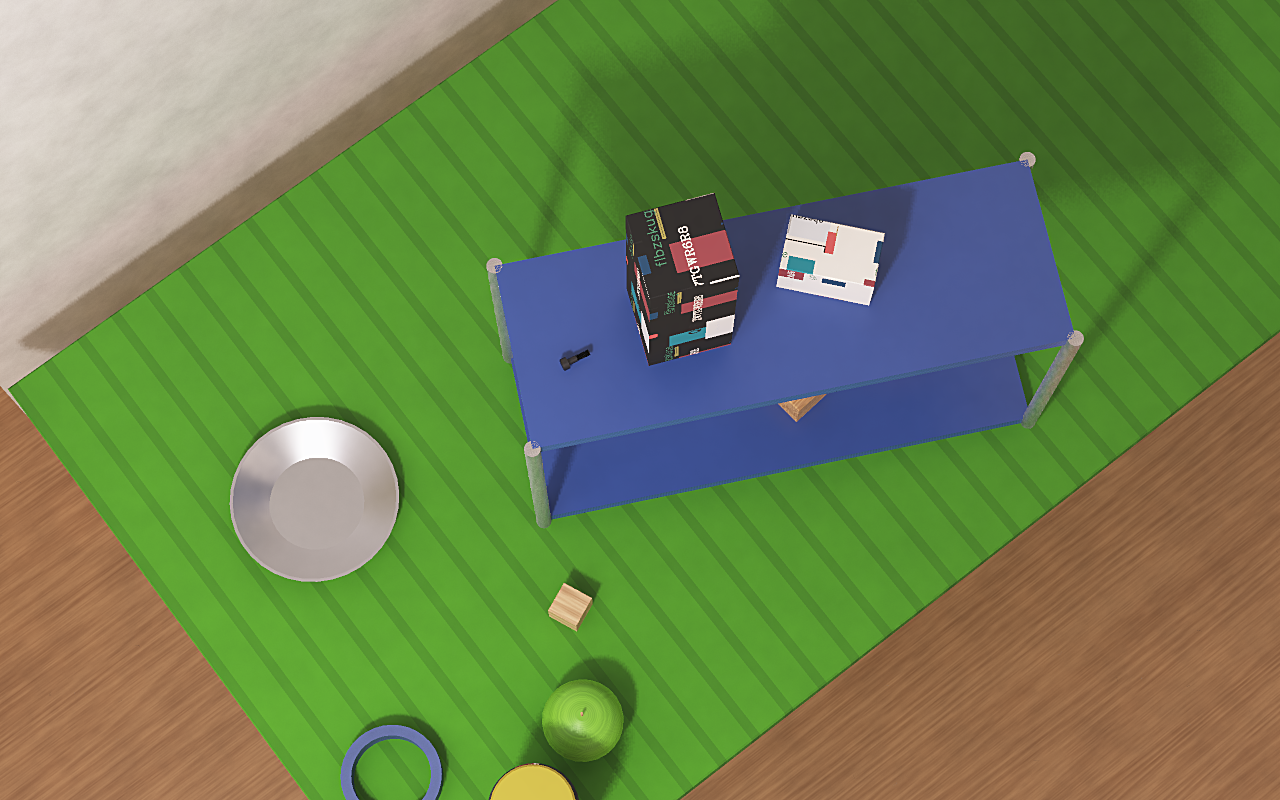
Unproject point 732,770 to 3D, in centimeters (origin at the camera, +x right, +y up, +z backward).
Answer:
(12.3, -49.3, -336.3)

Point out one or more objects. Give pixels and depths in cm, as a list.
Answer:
- block (570, 607): 243.9 cm
- box (830, 259): 220.8 cm

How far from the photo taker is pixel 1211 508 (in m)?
3.459

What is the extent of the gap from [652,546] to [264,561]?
0.379 meters

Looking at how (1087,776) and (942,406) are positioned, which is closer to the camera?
(942,406)

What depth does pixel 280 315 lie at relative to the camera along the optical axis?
2.550 meters

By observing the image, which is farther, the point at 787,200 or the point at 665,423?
the point at 787,200

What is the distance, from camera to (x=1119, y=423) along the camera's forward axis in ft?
8.269

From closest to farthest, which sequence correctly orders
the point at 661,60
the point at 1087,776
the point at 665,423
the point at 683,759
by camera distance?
the point at 665,423 → the point at 683,759 → the point at 661,60 → the point at 1087,776

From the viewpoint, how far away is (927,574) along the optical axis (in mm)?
2479

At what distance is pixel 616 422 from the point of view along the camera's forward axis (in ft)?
7.297

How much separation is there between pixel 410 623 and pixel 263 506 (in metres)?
0.187

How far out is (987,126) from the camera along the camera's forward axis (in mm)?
2605

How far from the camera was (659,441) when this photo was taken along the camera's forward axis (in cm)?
249.8

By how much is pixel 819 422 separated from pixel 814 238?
33.4cm

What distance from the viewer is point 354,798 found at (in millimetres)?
2397

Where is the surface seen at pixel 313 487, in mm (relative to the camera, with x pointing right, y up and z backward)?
(-323, -87, -2498)

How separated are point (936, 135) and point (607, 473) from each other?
1.626 ft
